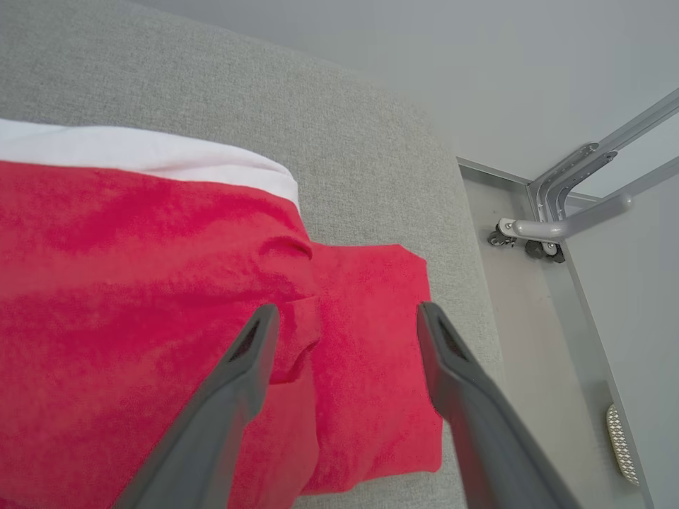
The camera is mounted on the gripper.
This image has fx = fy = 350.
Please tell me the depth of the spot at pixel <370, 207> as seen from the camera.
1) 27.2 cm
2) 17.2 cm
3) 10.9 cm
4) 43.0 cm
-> 1
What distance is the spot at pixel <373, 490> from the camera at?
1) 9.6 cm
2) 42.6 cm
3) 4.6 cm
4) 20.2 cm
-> 4
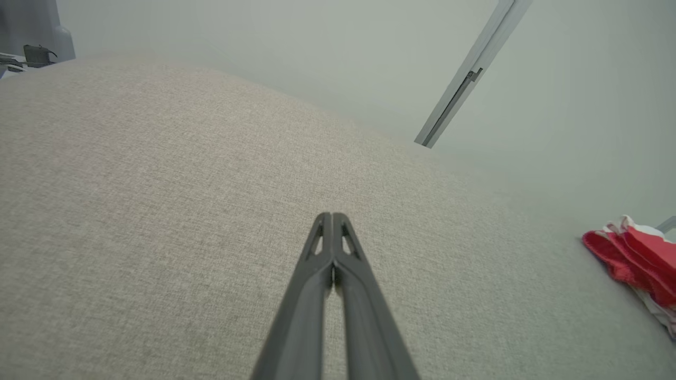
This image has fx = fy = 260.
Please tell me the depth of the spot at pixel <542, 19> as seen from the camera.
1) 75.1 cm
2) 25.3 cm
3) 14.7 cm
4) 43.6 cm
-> 4
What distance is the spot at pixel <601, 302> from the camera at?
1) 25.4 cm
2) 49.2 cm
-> 1
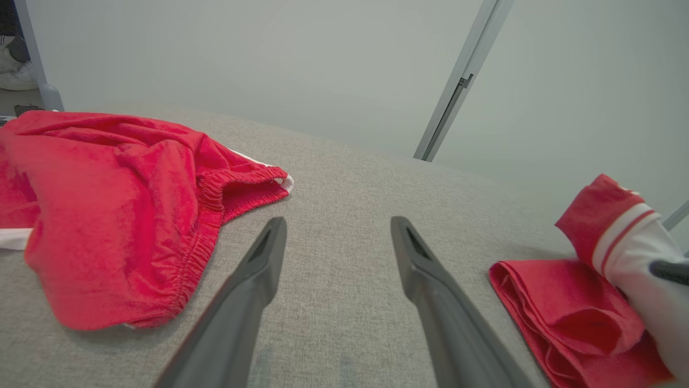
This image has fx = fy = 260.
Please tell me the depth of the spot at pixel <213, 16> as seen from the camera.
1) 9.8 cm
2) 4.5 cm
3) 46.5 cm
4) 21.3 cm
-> 3
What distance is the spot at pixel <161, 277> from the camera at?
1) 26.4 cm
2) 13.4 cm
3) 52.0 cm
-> 2
